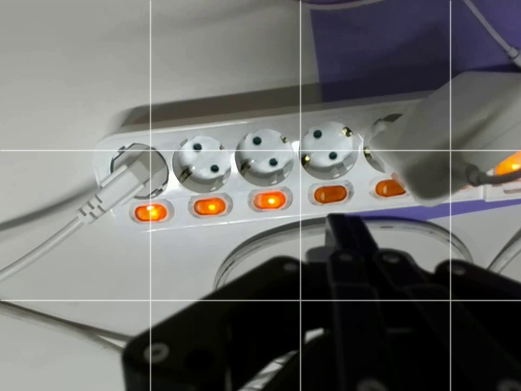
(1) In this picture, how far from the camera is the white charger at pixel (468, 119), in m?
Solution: 0.177 metres
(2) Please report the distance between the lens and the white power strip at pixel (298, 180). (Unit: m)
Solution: 0.269 metres
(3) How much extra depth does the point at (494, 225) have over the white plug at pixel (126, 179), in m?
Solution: 0.066 metres
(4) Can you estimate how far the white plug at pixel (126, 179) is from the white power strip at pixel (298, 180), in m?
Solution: 0.110 metres
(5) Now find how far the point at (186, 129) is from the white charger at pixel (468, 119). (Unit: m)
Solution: 0.163 metres
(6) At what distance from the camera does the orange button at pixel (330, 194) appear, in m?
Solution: 0.272 metres
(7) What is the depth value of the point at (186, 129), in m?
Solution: 0.256 metres
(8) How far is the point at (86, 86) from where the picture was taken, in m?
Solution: 0.288 metres
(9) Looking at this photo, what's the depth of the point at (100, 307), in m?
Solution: 0.352 metres
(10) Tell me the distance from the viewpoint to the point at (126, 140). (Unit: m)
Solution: 0.261 metres
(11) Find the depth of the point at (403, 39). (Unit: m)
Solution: 0.269 metres
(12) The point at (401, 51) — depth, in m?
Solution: 0.272 metres
